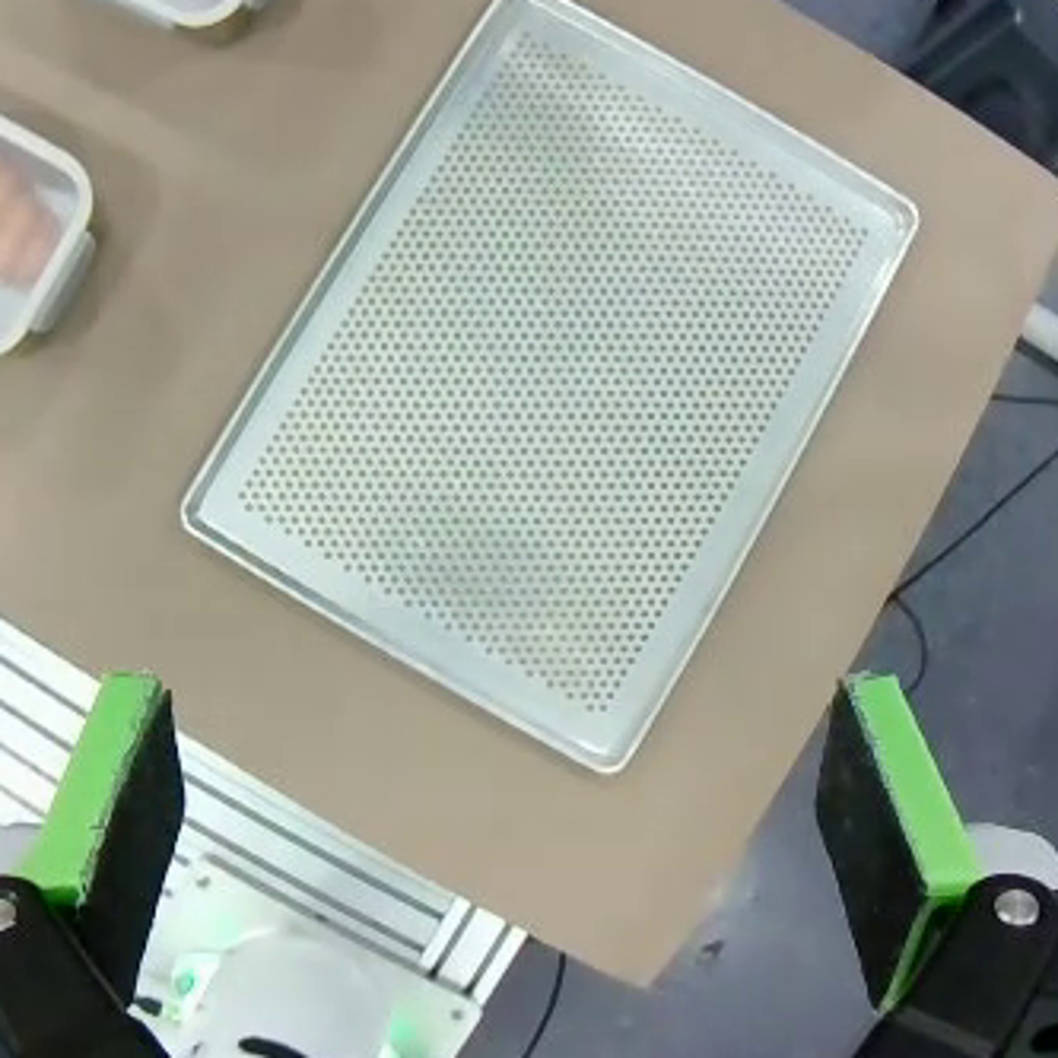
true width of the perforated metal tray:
30.7 cm.
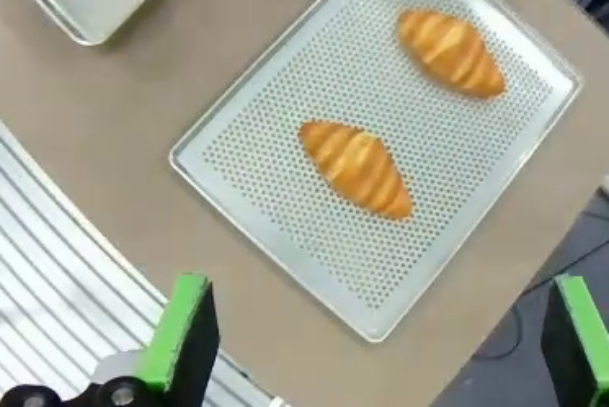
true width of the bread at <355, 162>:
6.8 cm.
